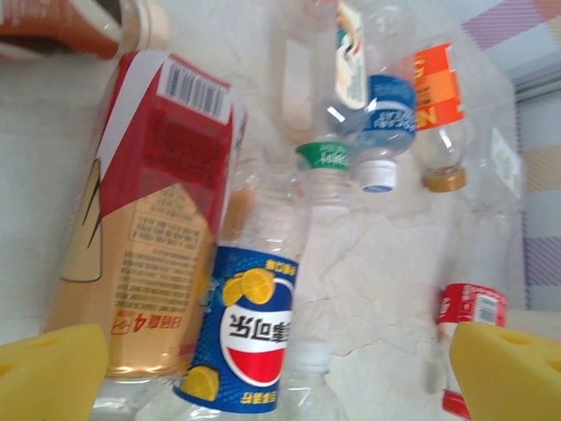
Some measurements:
**Could you estimate how far the blue-labelled bottle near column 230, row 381 is from the gripper's fingertips in each direction? Please give signed x, y, z in inches, where the axes are x right, y down, z forward.**
(-0.9, 1.8, 2.7)

**the fingertips are the origin. camera axes are x right, y down, z forward. where is the red-and-tan label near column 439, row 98, in inches?**
(6.4, -5.8, 9.7)

